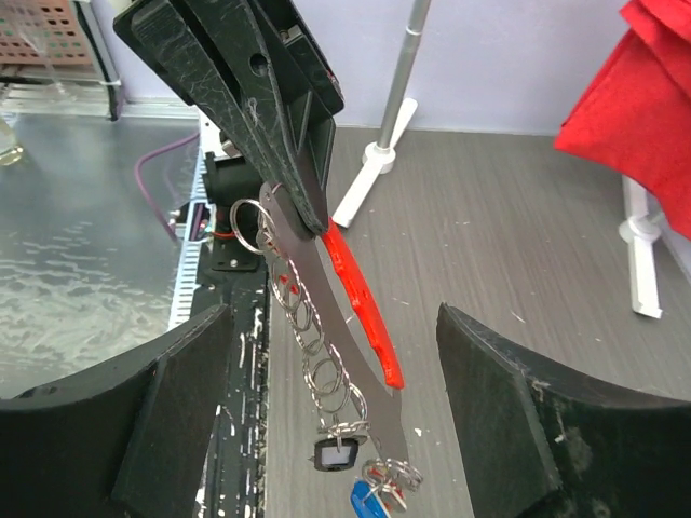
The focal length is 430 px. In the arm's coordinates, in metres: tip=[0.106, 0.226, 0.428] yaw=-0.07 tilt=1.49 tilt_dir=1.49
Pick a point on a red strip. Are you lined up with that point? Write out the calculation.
Red strip: at (362, 308)
Going straight down, the gripper lands at: (327, 340)
Offset right in the image ≈ 0.021 m
Offset up in the image ≈ 0.036 m
Image right, in the arm's axes = (cos(yaw), sin(yaw)) = (cos(-0.07), sin(-0.07)) = (0.998, -0.070)
Image up, in the arm's axes = (-sin(yaw), cos(yaw)) = (0.070, 0.998)
Move = offset right × image right + offset up × image up = 0.021 × (0.998, -0.070) + 0.036 × (0.070, 0.998) = (0.023, 0.034) m
Target = tip + move = (0.106, 0.226) + (0.023, 0.034) = (0.129, 0.260) m
Length of the move = √(0.023² + 0.034²) = 0.041 m
Lined up (within 0.02 m)? 0.041 ≥ 0.02, so no
